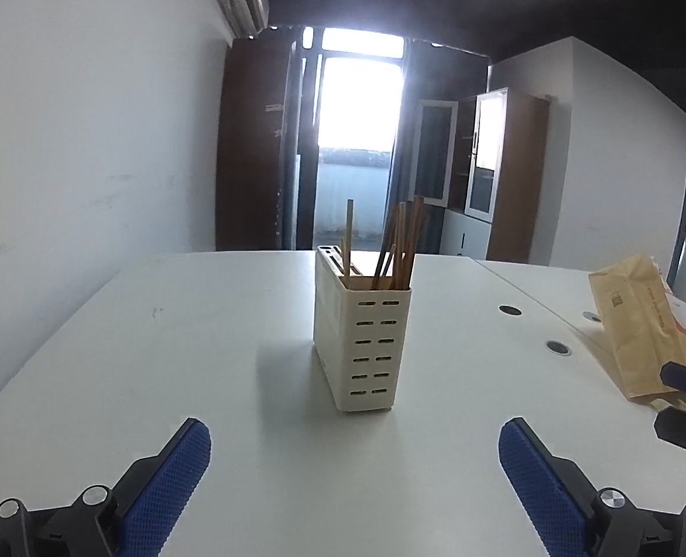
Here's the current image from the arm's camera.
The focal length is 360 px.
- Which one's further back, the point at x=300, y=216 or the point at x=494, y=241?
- the point at x=300, y=216
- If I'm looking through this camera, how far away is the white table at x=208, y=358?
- about 19.8 inches
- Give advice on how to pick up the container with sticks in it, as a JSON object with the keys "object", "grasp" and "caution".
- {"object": "cream slotted holder", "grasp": "close the fingers on opposite side walls, below the rim", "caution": "keep it upright so the sticks don't fall out"}
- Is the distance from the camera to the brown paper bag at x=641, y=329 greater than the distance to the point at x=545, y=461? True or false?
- true
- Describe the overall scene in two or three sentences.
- A cream slotted holder with several chopstick-like sticks stands on a large white table, with a brown paper bag off to the right. Two gripper fingers with blue textured pads reach in from the bottom of the view. Behind the table are a bright window or glass door, dark curtains and a cabinet with its glass-paned doors open.
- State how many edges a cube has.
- Twelve edges
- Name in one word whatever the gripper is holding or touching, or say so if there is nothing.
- Nothing
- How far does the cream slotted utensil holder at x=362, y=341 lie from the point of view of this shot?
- about 14.9 inches
